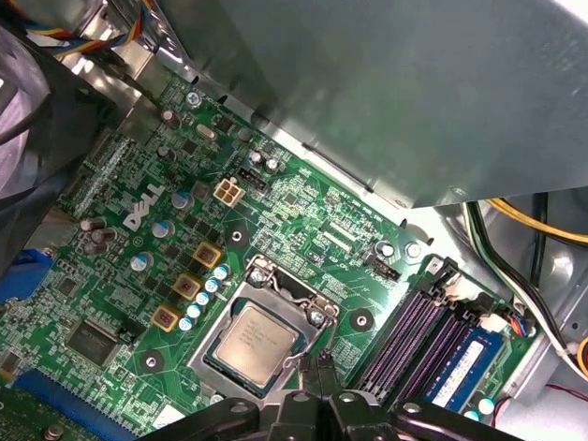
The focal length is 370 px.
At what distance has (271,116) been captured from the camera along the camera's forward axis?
18.4cm

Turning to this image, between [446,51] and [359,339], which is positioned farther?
[359,339]

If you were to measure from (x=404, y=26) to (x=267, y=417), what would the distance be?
0.101m

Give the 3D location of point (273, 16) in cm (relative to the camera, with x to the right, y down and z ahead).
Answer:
(-0.5, -5.1, 9.3)

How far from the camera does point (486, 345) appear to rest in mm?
164

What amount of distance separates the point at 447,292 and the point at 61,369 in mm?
193

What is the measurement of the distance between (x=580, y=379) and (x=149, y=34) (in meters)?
0.288

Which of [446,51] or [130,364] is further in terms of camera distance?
[130,364]

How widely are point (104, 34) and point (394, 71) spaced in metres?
0.129

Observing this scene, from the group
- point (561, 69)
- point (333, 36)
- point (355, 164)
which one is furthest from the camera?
point (355, 164)

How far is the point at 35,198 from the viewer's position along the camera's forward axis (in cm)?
13.0

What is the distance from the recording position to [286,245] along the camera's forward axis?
0.186 m

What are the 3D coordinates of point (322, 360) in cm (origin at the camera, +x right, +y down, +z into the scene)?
(1.1, 5.6, 14.6)

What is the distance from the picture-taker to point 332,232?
18.7cm

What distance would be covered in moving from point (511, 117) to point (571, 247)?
0.175 metres

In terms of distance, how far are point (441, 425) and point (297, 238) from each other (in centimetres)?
10.9

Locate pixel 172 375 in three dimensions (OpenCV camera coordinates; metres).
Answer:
(-0.060, 0.078, 0.183)

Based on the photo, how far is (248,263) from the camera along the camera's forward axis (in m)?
0.183

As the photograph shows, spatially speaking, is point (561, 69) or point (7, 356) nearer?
point (561, 69)

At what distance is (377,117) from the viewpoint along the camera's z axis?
0.109m

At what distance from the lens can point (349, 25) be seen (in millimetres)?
77

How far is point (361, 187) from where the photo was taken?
0.192 m

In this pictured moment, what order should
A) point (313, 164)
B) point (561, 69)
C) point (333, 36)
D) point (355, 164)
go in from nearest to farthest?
point (561, 69)
point (333, 36)
point (355, 164)
point (313, 164)
